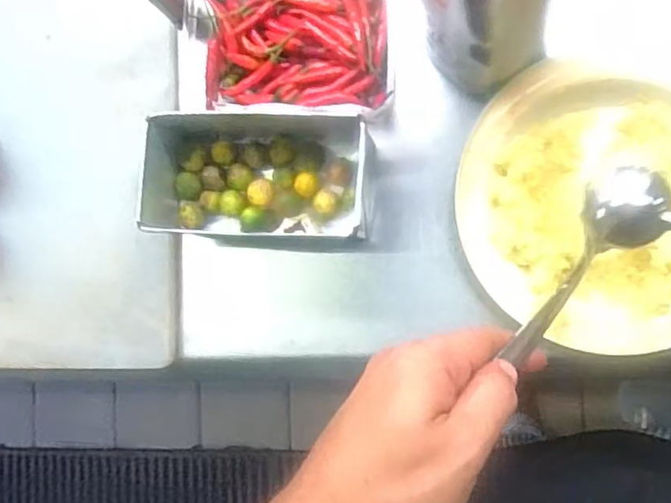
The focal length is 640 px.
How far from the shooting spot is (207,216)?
0.506 m

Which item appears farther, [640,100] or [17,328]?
[17,328]

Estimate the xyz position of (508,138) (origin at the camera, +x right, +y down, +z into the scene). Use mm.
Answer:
(123, -80, 444)

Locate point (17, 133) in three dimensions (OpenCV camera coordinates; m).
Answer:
(-0.267, -0.099, 0.553)

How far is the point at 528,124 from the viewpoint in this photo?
0.443 meters

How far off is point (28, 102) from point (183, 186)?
161 mm

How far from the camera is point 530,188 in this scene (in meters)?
0.436

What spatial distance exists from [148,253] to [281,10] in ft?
0.720

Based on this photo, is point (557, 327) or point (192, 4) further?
point (192, 4)

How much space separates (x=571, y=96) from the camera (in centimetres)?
43.9

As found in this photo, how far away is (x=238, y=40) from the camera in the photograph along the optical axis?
1.615 feet

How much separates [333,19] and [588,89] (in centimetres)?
19.1

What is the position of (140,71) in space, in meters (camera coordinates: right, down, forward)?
(-0.157, -0.146, 0.527)

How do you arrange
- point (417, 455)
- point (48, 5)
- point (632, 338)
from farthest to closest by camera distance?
point (48, 5) → point (632, 338) → point (417, 455)

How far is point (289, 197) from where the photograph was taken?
0.497 m

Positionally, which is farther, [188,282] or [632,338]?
[188,282]

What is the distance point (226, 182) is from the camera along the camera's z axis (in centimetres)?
50.0

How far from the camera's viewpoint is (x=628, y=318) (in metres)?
0.416

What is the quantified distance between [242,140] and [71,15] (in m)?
0.185

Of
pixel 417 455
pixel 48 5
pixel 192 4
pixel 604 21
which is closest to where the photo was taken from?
pixel 417 455

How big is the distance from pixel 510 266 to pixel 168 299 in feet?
0.894

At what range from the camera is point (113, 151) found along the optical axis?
516 mm

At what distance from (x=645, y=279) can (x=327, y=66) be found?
276 millimetres
